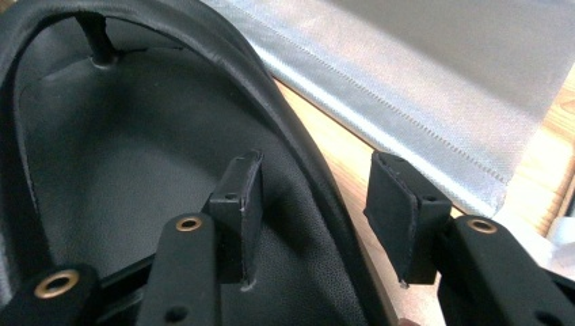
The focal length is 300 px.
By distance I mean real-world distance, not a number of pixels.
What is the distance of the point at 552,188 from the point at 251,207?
6.28 inches

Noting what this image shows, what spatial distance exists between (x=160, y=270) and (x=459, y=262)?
60 millimetres

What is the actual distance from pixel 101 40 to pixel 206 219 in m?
0.123

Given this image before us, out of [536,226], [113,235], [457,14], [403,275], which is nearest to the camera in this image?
[403,275]

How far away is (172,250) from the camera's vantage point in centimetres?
5.8

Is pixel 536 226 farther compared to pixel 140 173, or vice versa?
pixel 536 226

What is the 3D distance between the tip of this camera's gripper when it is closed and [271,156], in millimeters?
19

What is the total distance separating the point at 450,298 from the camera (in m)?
0.066

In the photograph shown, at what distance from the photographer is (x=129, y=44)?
0.525 ft

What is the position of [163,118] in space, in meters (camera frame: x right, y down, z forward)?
(-0.056, -0.020, 0.134)

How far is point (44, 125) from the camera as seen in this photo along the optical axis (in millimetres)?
122

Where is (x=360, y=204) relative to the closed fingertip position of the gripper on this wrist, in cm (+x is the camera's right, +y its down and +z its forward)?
(2.5, 1.3, 2.5)

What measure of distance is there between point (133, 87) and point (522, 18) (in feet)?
0.873

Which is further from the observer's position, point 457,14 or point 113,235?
point 457,14

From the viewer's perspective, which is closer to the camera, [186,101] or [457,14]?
[186,101]

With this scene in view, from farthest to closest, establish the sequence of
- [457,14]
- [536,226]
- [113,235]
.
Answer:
[457,14] > [536,226] > [113,235]

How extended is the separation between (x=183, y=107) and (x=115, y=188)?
0.048 metres

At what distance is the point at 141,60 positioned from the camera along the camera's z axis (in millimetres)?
155

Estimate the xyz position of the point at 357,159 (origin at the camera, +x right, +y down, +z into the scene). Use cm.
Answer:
(3.6, -0.2, 14.9)

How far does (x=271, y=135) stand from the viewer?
12.8cm

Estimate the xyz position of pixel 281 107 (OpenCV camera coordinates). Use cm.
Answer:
(-0.2, -1.8, 9.9)

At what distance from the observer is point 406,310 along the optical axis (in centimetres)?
11.7

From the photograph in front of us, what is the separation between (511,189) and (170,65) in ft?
0.610

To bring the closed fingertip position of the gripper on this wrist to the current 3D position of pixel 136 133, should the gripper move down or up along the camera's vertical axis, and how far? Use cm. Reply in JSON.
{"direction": "up", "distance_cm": 1.9}

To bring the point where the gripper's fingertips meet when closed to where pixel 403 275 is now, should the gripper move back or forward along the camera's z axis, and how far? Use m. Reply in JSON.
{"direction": "back", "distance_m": 0.035}

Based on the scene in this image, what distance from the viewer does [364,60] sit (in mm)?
180

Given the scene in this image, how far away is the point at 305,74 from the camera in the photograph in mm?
169
